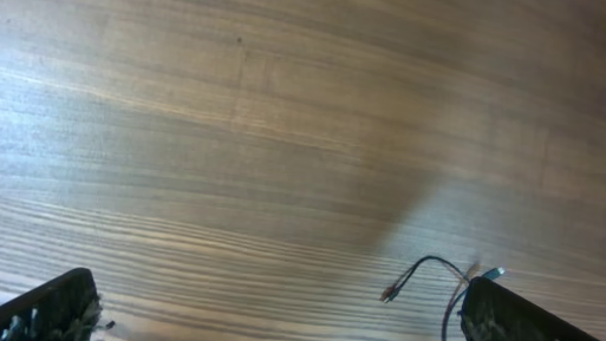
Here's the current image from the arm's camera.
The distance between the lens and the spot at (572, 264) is 0.608 m.
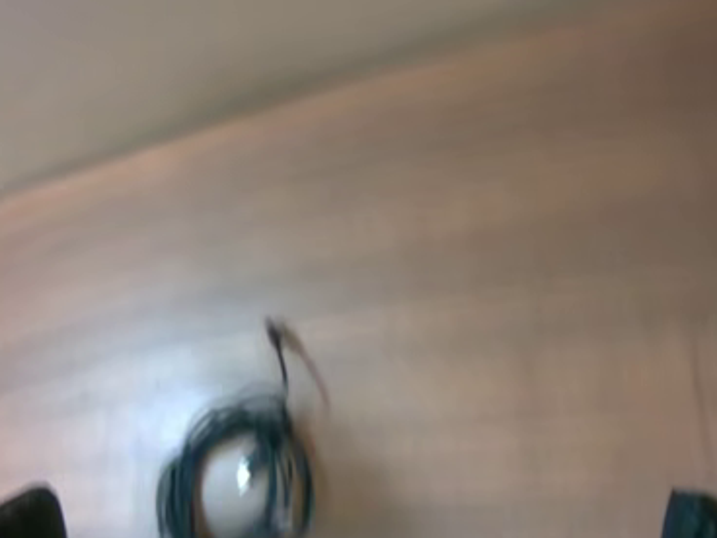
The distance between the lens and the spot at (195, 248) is 0.614 m.
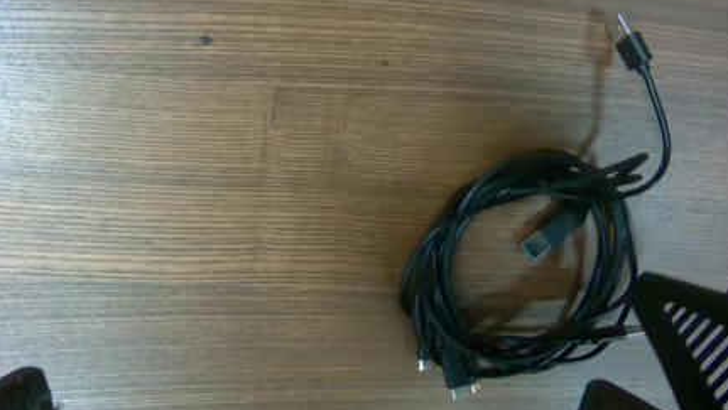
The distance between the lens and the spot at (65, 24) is 0.236 m.
